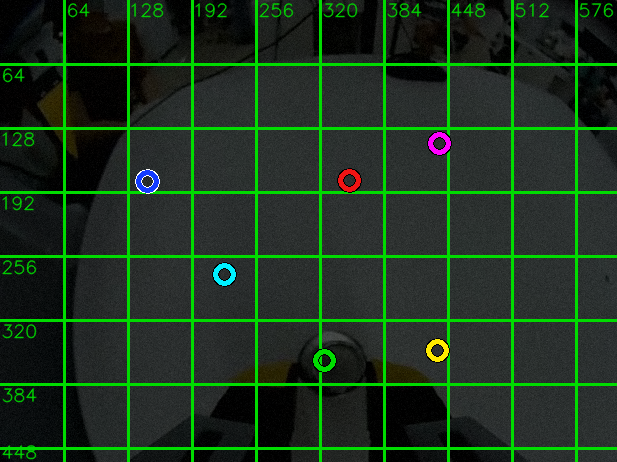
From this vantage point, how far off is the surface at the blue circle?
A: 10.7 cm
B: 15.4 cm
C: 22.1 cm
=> C
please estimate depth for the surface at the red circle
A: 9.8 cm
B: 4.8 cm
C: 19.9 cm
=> C
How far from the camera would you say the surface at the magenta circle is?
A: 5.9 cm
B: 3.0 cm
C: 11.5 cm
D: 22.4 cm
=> D
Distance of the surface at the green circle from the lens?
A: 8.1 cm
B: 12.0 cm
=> B
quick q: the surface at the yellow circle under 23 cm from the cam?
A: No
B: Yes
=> B
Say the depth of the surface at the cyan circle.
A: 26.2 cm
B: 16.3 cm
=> B
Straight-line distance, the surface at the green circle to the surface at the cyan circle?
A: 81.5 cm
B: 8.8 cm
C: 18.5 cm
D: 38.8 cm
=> B
